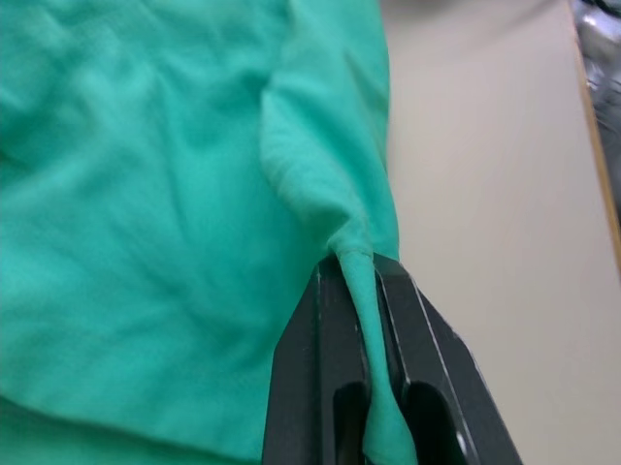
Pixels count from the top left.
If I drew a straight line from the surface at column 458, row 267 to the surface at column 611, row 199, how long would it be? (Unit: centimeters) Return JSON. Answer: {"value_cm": 8.5}
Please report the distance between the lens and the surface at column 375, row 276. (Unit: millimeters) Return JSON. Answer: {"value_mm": 73}
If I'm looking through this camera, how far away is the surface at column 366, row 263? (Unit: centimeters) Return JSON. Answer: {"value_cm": 7.3}
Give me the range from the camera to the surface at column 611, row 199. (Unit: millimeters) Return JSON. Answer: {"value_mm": 172}
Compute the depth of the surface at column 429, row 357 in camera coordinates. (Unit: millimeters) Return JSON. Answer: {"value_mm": 60}
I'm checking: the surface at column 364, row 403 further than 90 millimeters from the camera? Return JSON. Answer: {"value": false}
